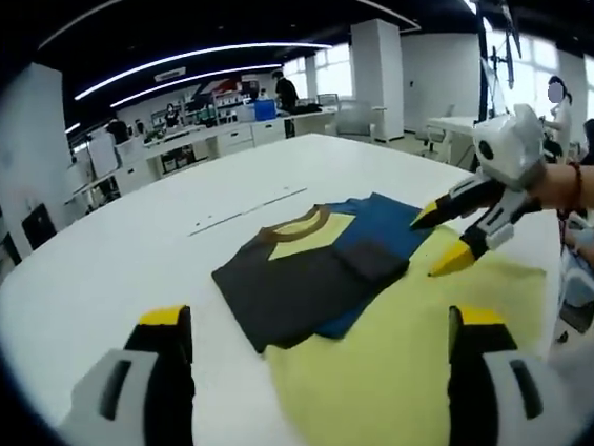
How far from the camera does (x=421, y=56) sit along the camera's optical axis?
317.6 cm

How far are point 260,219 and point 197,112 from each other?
5881mm

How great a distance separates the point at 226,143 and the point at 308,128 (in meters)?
1.682

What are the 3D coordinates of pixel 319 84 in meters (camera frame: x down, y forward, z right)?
(-4.094, 5.643, 0.572)

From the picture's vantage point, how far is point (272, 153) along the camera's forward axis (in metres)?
0.873

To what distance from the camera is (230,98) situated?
5.374 metres

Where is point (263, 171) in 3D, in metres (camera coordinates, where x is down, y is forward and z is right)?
(-0.160, 0.684, -0.108)

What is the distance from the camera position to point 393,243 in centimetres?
31.3

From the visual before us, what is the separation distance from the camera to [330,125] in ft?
8.829

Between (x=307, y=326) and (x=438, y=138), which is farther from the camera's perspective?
(x=438, y=138)

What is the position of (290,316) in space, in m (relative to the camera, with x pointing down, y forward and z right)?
(0.103, 0.231, -0.009)

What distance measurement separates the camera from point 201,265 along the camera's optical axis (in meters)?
0.338

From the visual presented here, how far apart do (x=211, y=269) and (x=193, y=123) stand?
19.186 ft

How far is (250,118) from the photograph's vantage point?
2574 millimetres

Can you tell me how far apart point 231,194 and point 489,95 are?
3.162 feet

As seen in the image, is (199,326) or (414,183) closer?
(199,326)

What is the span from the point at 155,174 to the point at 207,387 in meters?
2.466

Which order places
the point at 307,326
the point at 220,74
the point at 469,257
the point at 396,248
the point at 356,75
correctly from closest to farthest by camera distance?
the point at 469,257, the point at 307,326, the point at 396,248, the point at 356,75, the point at 220,74

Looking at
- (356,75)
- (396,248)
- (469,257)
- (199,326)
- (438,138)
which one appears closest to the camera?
(469,257)

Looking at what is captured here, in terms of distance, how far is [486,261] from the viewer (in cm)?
24.1

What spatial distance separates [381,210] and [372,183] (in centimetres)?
14.9

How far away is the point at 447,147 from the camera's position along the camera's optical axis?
1.899 meters

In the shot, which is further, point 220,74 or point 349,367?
point 220,74
